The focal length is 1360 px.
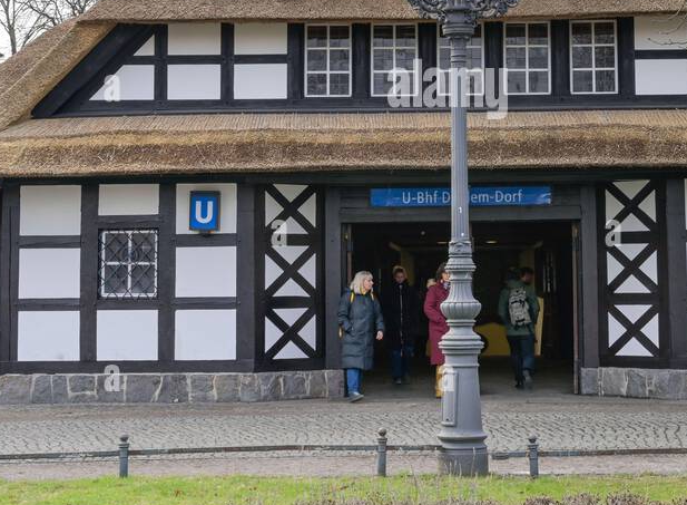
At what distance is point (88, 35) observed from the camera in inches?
786

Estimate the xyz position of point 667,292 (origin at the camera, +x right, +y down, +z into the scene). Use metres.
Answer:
(4.53, 0.57, 18.80)

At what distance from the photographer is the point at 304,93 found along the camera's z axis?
1999cm

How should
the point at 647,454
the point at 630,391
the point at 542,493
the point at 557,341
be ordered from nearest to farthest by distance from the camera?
the point at 542,493, the point at 647,454, the point at 630,391, the point at 557,341

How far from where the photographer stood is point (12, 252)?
19.7 meters

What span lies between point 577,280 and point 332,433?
5828 millimetres

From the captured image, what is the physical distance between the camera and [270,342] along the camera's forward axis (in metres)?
19.4

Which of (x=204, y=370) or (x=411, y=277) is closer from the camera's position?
(x=204, y=370)

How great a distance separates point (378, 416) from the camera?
16860 mm

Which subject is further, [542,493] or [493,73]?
[493,73]

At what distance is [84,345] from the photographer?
769 inches

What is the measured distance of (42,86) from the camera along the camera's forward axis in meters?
20.3

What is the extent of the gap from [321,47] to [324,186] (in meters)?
2.23

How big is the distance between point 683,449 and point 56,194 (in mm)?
10363

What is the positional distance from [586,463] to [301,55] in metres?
9.41

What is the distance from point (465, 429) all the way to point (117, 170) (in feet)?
29.0

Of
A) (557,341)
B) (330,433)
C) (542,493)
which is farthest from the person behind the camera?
(557,341)

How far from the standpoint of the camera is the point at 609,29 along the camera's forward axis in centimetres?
1970

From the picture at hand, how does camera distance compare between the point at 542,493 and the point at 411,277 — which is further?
the point at 411,277

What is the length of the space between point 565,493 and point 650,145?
29.6 ft

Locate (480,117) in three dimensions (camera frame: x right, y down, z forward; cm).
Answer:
(196, -192, 1927)

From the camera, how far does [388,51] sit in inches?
787

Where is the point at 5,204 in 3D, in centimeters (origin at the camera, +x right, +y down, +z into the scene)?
(-479, -70, 1970)
